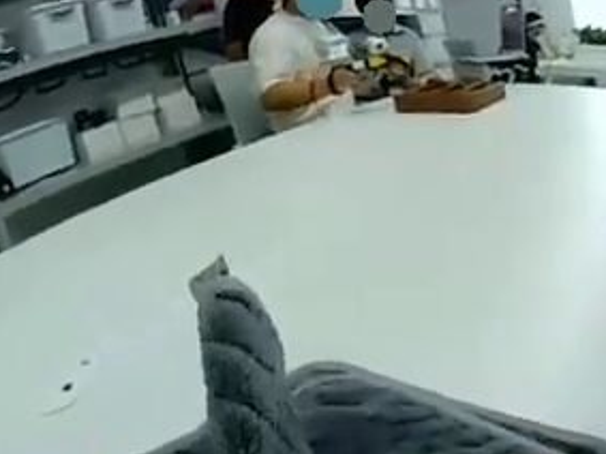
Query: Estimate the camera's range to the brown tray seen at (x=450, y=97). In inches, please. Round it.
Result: 46 in
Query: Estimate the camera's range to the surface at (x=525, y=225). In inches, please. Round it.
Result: 18 in
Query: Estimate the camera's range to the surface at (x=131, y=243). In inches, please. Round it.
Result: 25 in
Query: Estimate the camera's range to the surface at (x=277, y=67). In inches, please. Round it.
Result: 59 in
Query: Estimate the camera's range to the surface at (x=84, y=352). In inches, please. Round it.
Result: 15 in
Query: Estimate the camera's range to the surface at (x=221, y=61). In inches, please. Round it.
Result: 121 in
